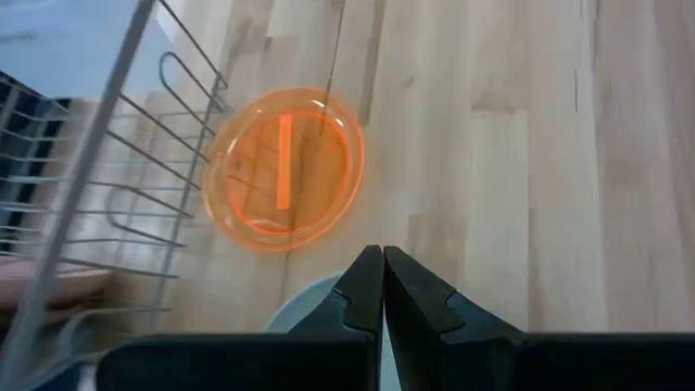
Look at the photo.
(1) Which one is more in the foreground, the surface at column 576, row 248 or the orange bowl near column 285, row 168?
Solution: surface at column 576, row 248
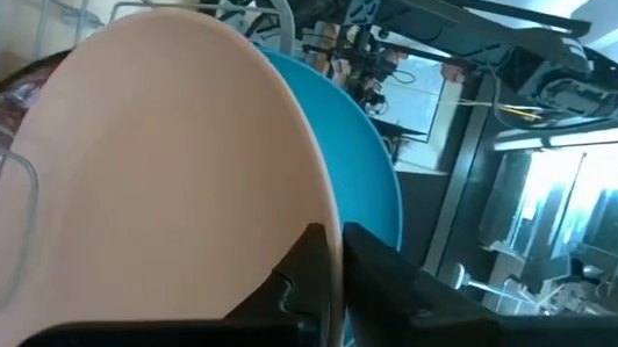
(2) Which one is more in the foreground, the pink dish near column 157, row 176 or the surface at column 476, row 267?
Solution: pink dish near column 157, row 176
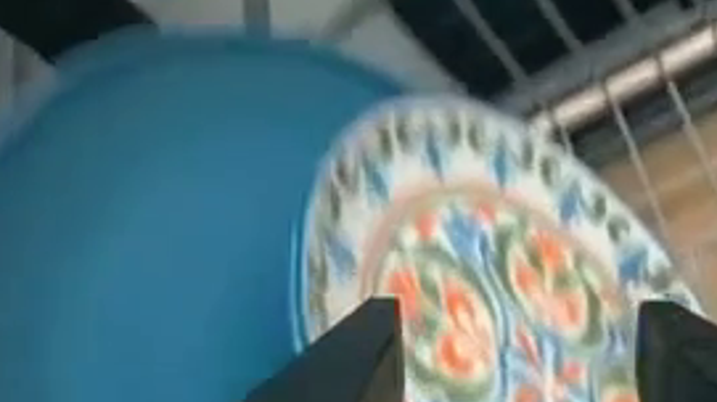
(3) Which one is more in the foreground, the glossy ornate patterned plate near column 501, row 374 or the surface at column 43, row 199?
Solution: surface at column 43, row 199
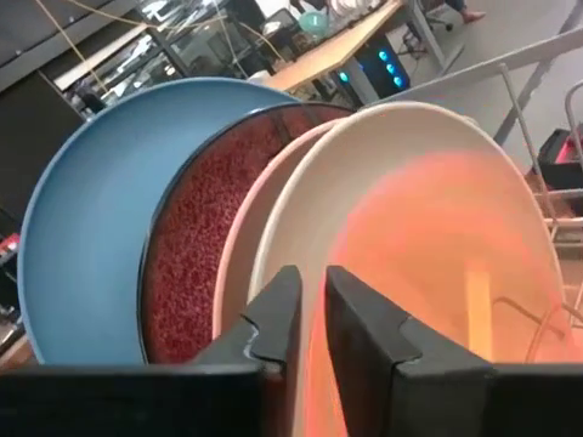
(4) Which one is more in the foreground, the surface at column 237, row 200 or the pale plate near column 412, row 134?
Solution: pale plate near column 412, row 134
